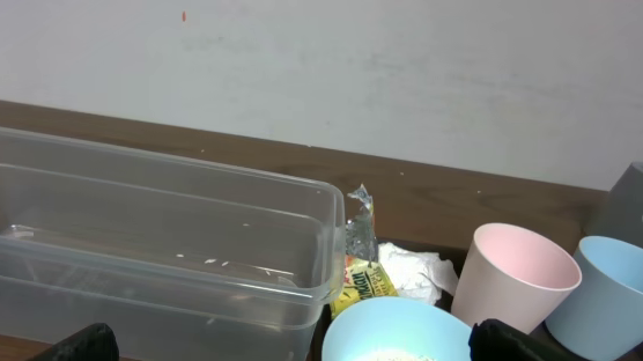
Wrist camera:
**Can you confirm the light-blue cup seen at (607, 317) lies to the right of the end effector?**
yes

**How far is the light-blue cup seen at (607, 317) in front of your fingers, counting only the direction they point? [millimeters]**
144

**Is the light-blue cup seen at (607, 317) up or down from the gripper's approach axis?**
down

